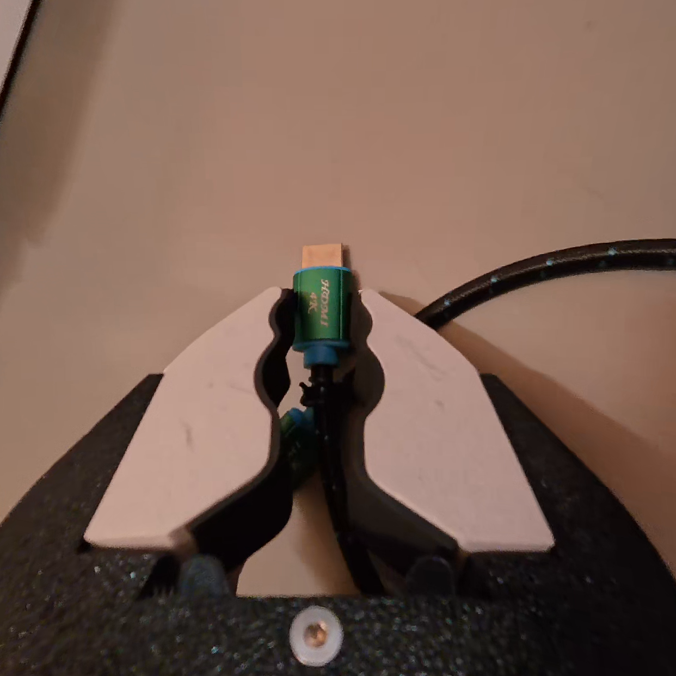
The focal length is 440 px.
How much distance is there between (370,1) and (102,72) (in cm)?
13.4

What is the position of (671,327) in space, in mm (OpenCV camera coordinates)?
(84, -3, 115)

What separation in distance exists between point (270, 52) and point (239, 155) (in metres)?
0.04

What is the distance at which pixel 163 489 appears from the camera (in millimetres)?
69

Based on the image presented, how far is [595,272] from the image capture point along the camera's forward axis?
0.402ft

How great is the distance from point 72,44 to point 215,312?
168 millimetres

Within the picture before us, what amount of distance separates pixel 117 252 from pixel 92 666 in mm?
178

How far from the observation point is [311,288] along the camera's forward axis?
132mm

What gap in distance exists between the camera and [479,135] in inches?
5.38

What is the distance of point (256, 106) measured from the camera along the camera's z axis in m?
0.17

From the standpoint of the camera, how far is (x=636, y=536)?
0.07 meters

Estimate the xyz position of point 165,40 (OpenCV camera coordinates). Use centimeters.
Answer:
(-7.7, -13.2, 19.0)

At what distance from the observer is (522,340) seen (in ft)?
0.42

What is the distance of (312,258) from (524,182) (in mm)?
69

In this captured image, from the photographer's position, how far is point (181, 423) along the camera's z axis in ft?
0.26

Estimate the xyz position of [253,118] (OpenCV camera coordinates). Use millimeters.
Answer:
(-33, -86, 169)

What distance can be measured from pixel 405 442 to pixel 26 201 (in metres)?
0.24

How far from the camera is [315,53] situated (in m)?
0.16
